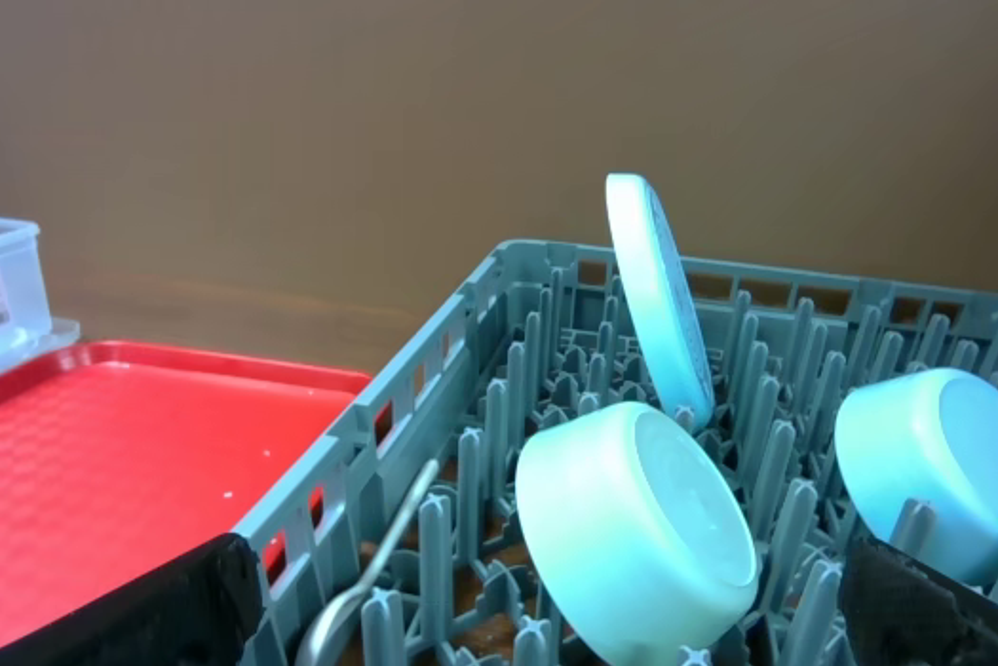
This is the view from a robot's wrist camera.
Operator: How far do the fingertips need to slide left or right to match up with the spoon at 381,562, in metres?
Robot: 0.086 m to the left, more or less.
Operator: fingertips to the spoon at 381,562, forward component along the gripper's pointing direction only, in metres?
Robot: 0.162 m or so.
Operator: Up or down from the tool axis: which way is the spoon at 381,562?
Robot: Go down.
